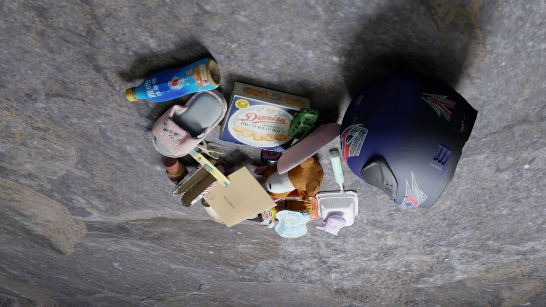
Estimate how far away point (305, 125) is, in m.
0.874
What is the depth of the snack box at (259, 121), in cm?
94.9
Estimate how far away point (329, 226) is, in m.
1.266
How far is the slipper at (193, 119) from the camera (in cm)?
95.0
